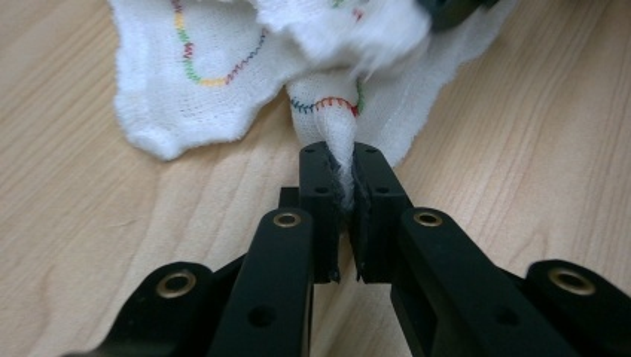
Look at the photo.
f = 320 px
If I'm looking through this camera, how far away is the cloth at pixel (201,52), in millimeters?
138
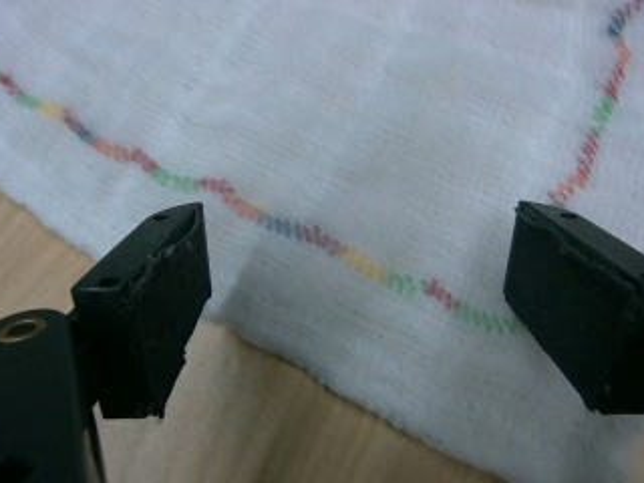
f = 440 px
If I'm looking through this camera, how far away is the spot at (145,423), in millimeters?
107
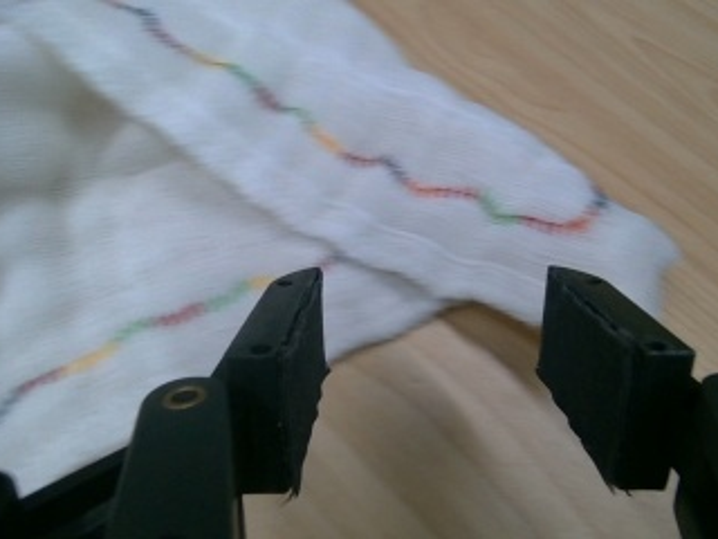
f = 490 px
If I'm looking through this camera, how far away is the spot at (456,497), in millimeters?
122
